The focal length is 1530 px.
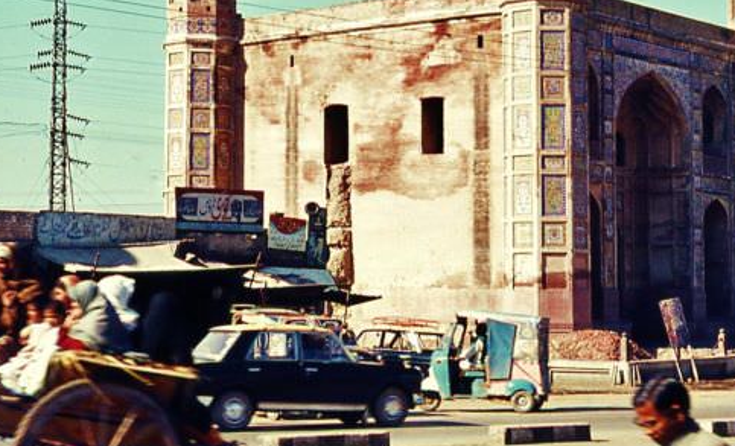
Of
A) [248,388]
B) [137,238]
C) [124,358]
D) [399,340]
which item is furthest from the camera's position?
[137,238]

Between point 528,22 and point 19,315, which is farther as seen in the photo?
point 528,22

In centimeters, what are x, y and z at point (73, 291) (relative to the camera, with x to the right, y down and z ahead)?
(-171, 40, 907)

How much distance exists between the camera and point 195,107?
129 feet

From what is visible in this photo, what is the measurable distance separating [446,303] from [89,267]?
32.7ft

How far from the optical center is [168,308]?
30.4 ft

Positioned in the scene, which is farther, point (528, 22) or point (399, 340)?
point (528, 22)

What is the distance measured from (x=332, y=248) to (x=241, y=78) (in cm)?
561

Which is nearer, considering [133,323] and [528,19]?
[133,323]

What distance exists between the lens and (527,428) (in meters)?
16.0

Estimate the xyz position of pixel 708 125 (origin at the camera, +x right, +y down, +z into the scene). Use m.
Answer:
(9.56, -2.73, 42.58)

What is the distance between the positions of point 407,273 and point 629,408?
1345 cm

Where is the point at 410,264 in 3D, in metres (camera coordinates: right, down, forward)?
(1.02, 0.98, 36.61)

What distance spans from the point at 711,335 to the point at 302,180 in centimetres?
1178

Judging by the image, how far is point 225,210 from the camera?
34.3 metres

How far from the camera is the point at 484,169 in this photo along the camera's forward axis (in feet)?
116

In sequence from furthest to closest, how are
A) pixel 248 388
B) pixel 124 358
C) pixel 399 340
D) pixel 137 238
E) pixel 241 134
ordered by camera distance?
1. pixel 241 134
2. pixel 137 238
3. pixel 399 340
4. pixel 248 388
5. pixel 124 358

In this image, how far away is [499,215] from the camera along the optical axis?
3510 centimetres

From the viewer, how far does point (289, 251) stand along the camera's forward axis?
35768 millimetres

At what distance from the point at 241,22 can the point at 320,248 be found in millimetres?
7091

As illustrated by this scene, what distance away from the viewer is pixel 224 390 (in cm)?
1788

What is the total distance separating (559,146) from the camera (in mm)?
34200

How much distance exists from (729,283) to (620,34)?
347 inches
